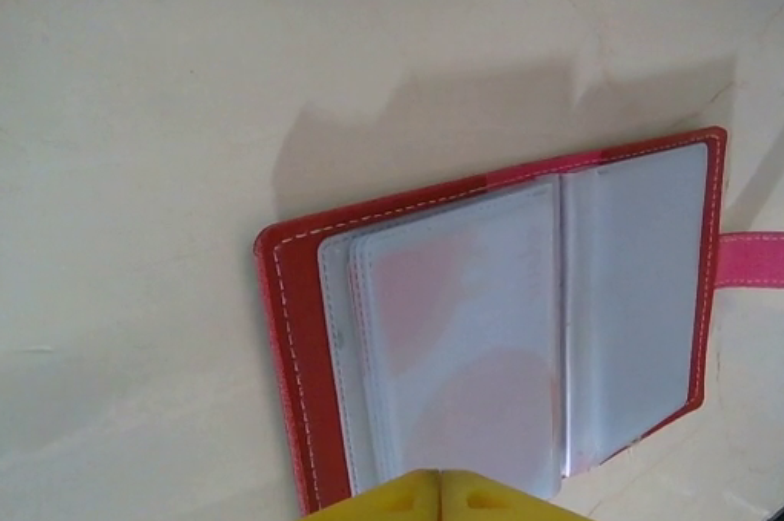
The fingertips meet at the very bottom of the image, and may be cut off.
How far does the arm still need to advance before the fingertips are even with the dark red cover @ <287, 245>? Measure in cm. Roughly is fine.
Still 4 centimeters.

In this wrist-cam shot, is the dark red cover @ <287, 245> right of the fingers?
no

